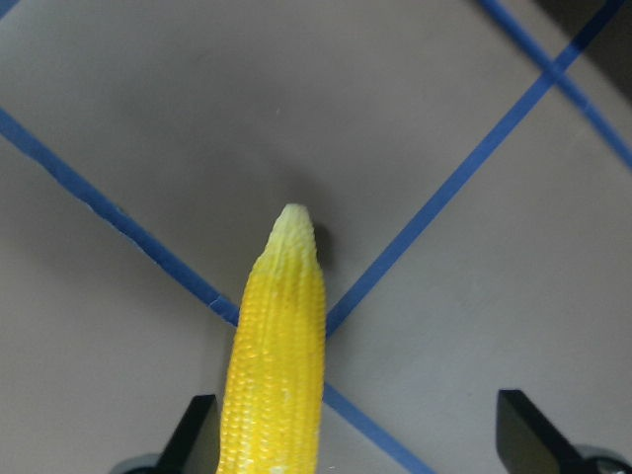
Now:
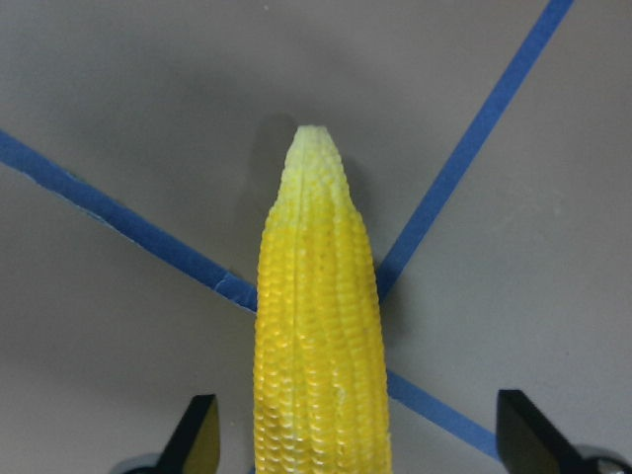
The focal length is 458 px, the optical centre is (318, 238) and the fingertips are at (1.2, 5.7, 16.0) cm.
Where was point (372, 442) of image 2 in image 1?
[303, 433]
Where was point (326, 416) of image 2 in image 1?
[273, 409]
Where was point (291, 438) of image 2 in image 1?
[247, 421]
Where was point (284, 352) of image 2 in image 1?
[252, 360]
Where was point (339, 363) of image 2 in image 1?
[288, 374]
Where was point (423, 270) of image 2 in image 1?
[367, 313]
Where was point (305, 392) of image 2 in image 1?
[262, 390]
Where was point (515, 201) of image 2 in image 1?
[444, 274]
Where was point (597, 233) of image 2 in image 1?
[504, 308]
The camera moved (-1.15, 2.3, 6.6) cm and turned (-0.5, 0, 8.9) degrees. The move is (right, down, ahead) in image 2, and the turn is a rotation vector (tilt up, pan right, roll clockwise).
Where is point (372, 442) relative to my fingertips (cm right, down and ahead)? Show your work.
Match in image 1: (303, 433)
Lens distortion: small
Without the rotation = (303, 433) rotated by (0.5, 0, -8.9) degrees = (333, 428)
Disparity in x = 333 − 372 = -39 px
Pixels from centre = 333 − 318 = 15 px
Depth = (focal length × move right − pixels from centre × move ahead) / disparity = (458 × (-1.15) − 15 × 6.6) / (-39) = (-526.7 − 99) / (-39) = -625.7 / (-39) = 16.0 cm
Right of the camera = (x − centre x) × depth / focal length = (372 − 318) × 16.0 / 458 = 1.9 cm
Down from the camera = (y − centre y) × depth / focal length = (442 − 238) × 16.0 / 458 = 7.1 cm
Offset = (right, down, depth) − fingertips = (1.9, 7.1, 16.0) − (1.2, 5.7, 16.0) = (0.7, 1.4, 0.0) cm
If I closed now, would that point be between the fingertips? maybe
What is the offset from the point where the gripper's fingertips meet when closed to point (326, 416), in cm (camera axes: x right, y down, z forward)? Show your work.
Match in image 1: (273, 409)
Lens distortion: small
Without the rotation = (273, 409) rotated by (0.5, 0, -8.9) degrees = (300, 409)
Disparity in x = 300 − 326 = -26 px
Pixels from centre = 300 − 318 = -18 px
Depth = (focal length × move right − pixels from centre × move ahead) / disparity = (458 × (-1.15) − (-18) × 6.6) / (-26) = (-526.7 − (-118.8)) / (-26) = -407.9 / (-26) = 15.7 cm
Right of the camera = (x − centre x) × depth / focal length = (326 − 318) × 15.7 / 458 = 0.3 cm
Down from the camera = (y − centre y) × depth / focal length = (416 − 238) × 15.7 / 458 = 6.1 cm
Offset = (right, down, depth) − fingertips = (0.3, 6.1, 15.7) − (1.2, 5.7, 16.0) = (-0.9, 0.4, -0.3) cm
If I closed now, would that point be between the fingertips? yes
